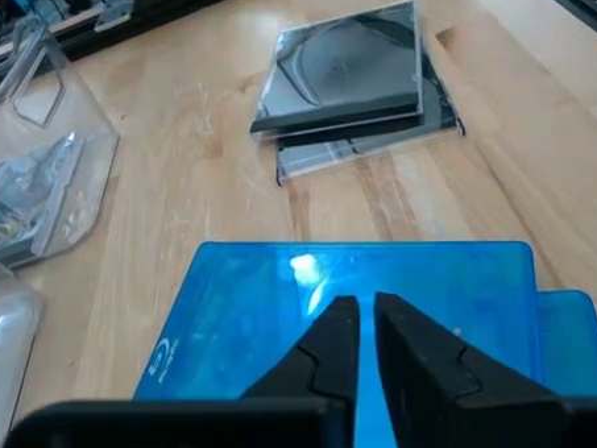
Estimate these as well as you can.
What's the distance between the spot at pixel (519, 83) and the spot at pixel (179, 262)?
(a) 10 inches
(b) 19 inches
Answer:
a
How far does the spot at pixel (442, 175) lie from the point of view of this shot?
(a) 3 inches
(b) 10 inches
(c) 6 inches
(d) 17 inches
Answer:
b
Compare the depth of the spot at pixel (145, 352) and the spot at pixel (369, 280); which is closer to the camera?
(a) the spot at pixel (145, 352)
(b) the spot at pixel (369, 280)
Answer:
b
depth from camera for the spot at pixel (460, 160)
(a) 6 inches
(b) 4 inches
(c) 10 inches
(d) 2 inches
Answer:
c
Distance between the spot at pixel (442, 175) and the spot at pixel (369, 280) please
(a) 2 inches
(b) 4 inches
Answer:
b
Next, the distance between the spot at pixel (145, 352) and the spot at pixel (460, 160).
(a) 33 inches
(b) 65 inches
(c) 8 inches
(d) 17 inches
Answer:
c
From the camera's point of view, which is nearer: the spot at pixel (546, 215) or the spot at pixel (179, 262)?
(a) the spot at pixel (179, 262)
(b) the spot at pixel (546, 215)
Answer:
b
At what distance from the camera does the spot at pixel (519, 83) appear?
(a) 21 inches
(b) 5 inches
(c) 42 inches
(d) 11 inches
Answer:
d
